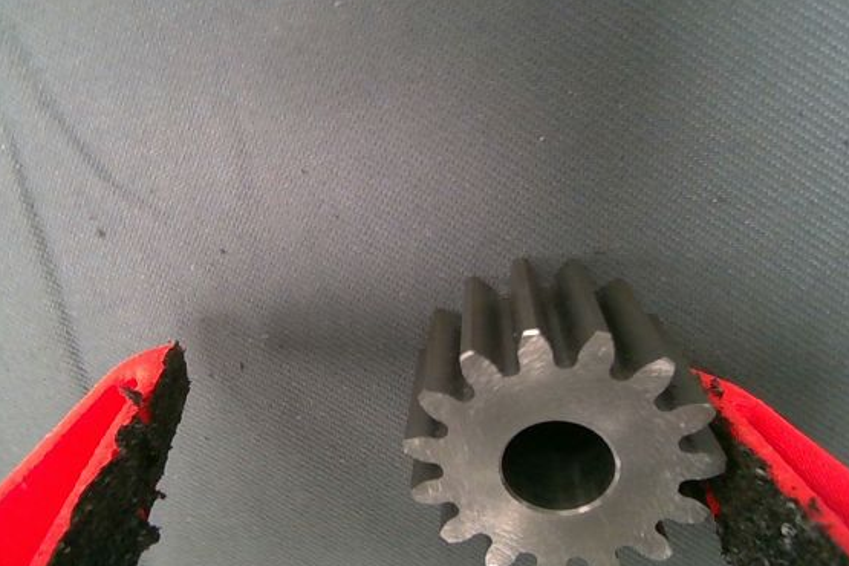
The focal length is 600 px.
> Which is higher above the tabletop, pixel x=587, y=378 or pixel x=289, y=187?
Pixel x=587, y=378
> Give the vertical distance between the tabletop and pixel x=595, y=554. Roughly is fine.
26 mm
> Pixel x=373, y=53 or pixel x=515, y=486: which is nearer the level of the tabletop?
Pixel x=373, y=53
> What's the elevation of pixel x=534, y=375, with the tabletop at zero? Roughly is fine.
23 mm
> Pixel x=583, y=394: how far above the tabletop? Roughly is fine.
23 mm
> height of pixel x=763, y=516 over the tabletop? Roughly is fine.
31 mm
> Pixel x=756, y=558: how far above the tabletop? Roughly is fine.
33 mm
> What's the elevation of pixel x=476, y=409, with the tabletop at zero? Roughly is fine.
23 mm
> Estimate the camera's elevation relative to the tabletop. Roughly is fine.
93 mm
